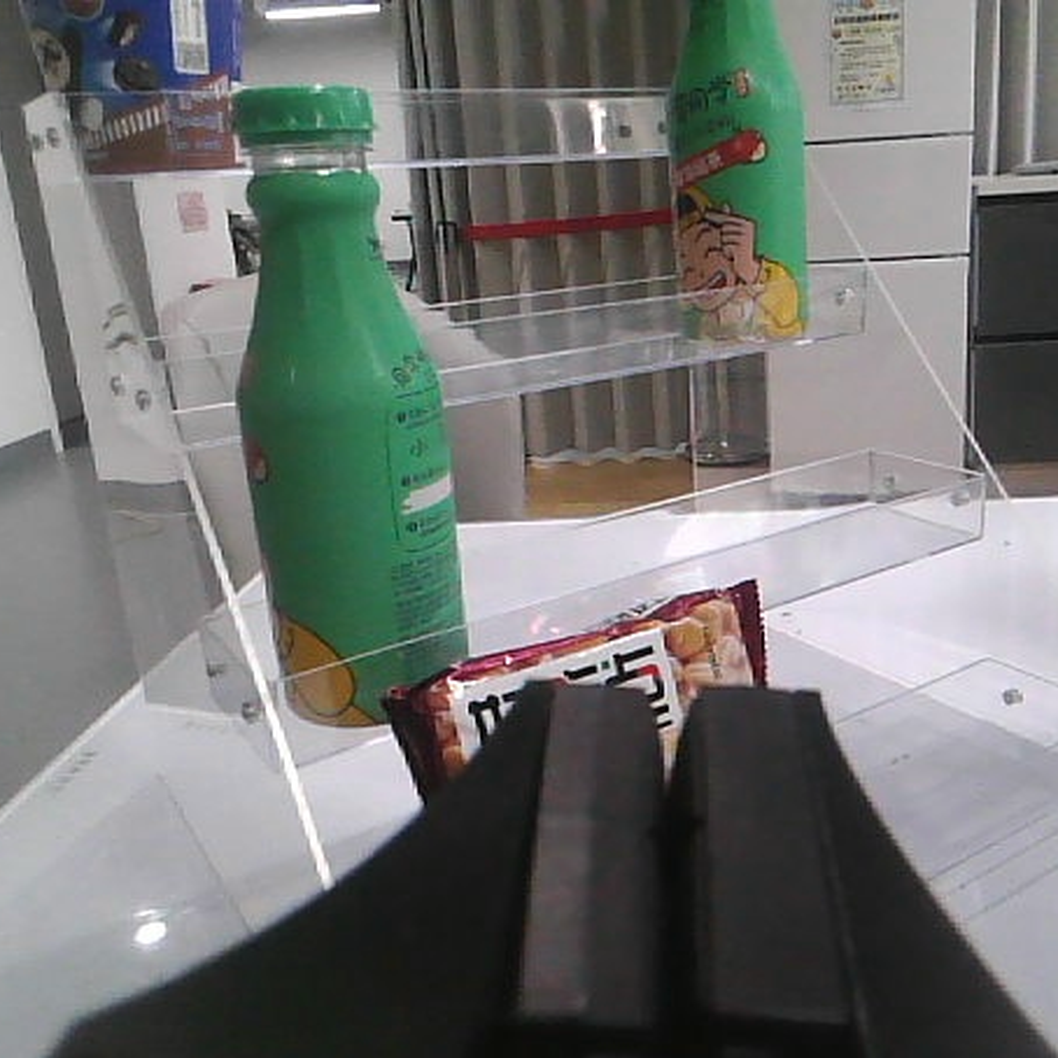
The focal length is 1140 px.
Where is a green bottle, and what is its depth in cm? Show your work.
Position in the image: (336, 395)
Endpoints: (241, 416), (440, 388)
Size in the image = √((440 - 241)² + (416 - 388)²) = 201 px
True size ≈ 6.2 cm
Distance from the camera = focal length · true size / size in the image = 1140 · 6.2 / 201 = 35.2 cm
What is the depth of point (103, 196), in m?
0.413
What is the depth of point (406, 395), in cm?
36.6
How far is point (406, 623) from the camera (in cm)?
38.2
